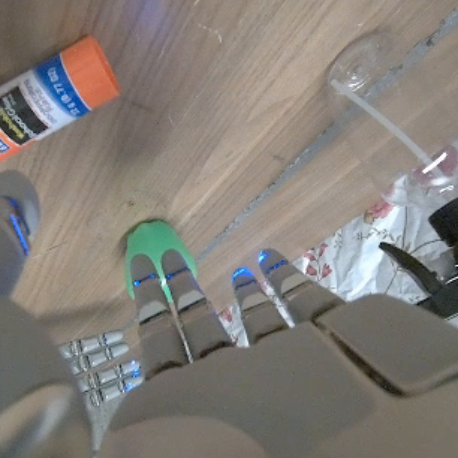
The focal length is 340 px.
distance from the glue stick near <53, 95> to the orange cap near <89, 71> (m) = 0.020
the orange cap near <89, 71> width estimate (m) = 0.019
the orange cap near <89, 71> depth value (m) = 0.158
